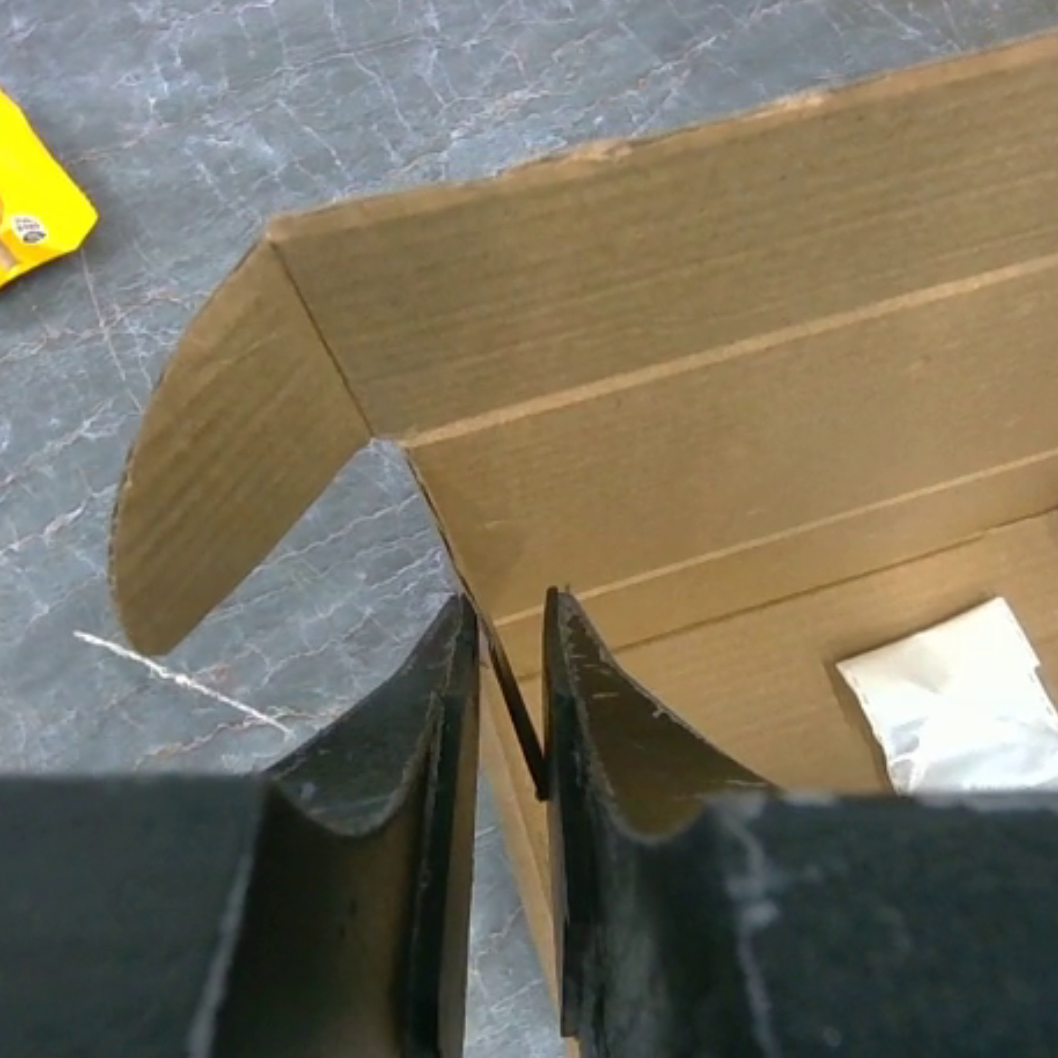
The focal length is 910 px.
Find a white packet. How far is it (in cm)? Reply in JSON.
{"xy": [964, 698], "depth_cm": 23.8}
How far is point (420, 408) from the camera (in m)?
0.114
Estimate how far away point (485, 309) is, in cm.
10.0
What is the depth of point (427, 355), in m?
0.104
